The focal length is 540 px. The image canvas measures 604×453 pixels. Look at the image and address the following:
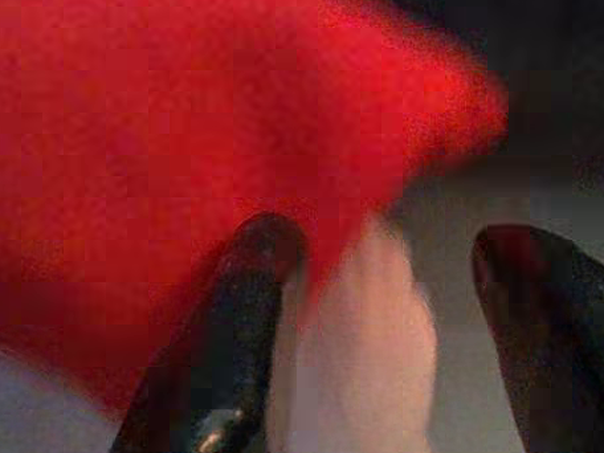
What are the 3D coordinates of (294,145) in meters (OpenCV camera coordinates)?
(-0.001, -0.016, 0.106)

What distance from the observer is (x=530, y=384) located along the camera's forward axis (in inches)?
2.98

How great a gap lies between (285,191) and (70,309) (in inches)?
1.77

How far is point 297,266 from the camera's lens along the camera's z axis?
0.080m

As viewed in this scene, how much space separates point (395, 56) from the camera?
0.109 meters

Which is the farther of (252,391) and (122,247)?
(122,247)

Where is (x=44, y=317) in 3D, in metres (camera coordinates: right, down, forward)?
(-0.046, 0.016, 0.096)

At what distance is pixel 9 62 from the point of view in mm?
95

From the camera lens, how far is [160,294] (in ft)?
0.319

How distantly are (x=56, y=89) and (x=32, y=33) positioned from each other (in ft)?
0.037

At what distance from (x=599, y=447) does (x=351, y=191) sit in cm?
6.2

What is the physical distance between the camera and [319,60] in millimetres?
106

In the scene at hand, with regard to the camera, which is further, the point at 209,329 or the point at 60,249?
the point at 60,249

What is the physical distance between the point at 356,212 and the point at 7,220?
2.52 inches

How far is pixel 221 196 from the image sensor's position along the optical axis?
10.2 cm

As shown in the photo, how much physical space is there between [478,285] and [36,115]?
89 mm

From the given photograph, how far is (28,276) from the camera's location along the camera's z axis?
9.4cm

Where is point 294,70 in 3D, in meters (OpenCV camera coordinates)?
(-0.001, -0.031, 0.105)

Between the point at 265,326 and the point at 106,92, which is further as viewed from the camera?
the point at 106,92

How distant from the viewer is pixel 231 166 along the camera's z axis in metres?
0.104

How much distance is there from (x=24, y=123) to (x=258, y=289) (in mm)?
57
